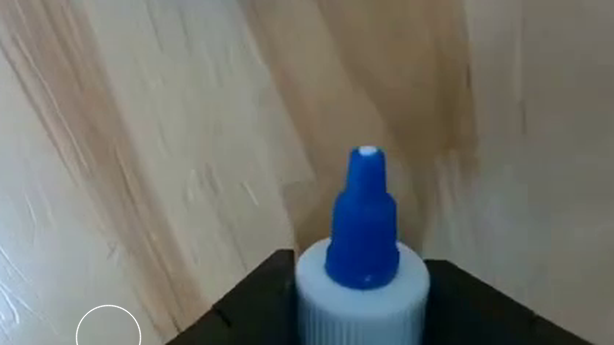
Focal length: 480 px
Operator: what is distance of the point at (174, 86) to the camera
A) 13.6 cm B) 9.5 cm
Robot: B)
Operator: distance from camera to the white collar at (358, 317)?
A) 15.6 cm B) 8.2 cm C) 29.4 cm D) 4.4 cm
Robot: B)
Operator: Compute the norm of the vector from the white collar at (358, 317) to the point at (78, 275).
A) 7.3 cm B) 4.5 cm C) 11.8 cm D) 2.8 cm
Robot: A)
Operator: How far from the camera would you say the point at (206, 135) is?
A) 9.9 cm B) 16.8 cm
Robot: A)
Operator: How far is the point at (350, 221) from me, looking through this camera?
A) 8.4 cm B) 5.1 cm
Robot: A)
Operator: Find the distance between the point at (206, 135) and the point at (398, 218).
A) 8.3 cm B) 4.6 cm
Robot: B)
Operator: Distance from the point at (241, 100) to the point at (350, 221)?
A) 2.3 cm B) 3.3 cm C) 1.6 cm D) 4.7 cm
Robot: B)
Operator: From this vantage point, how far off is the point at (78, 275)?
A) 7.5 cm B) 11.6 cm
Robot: B)
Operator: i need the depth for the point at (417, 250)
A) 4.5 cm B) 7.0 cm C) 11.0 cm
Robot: C)
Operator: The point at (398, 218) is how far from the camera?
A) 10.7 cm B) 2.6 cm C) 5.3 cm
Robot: A)
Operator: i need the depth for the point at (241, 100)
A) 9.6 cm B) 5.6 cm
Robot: A)
